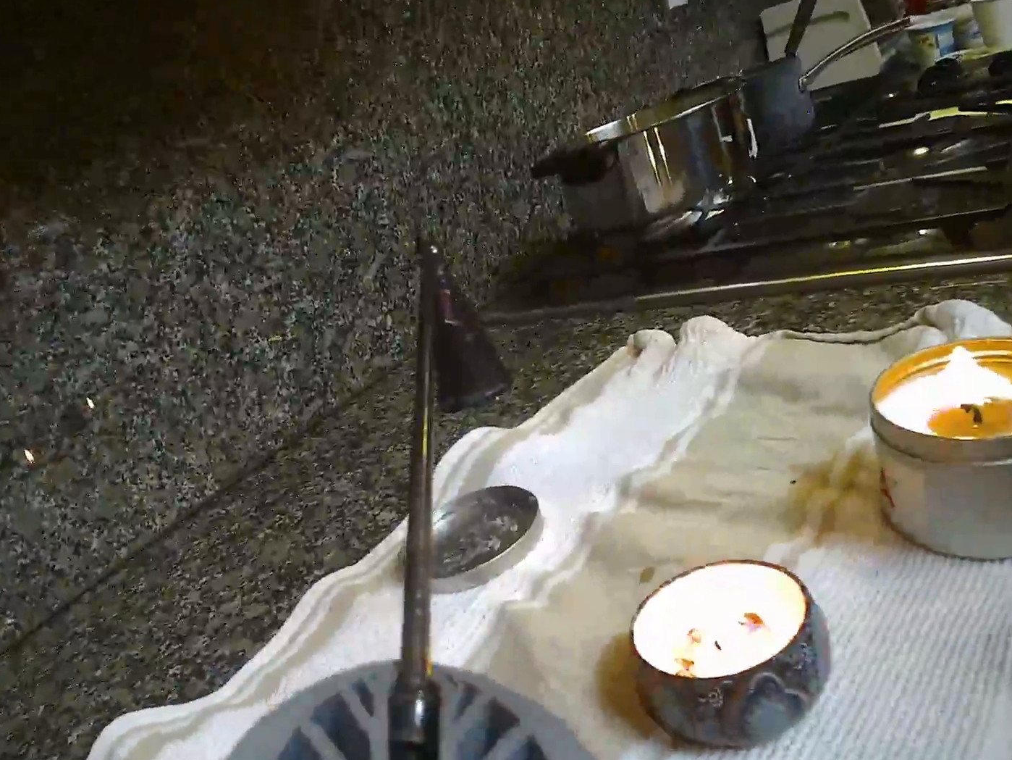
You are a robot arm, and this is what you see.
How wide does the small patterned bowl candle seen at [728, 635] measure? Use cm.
5.8
